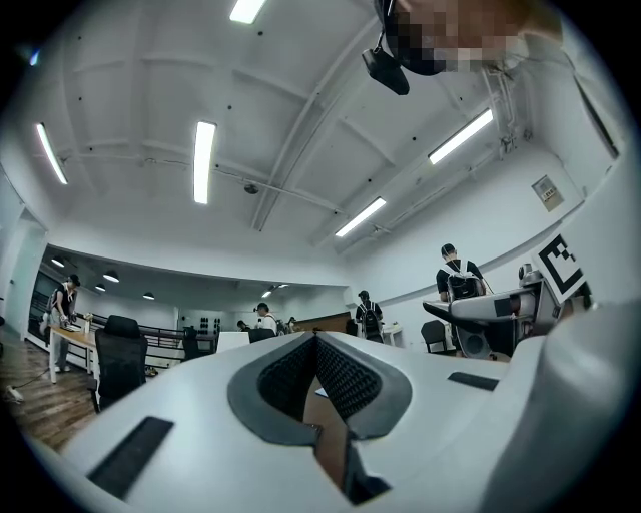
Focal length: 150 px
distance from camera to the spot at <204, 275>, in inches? 103.3
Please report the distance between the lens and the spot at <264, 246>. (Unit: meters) 3.621
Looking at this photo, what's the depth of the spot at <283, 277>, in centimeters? 362.1
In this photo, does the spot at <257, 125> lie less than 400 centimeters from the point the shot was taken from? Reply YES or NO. YES.
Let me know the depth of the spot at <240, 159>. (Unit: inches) 85.8
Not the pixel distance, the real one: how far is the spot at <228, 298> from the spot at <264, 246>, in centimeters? 301.1
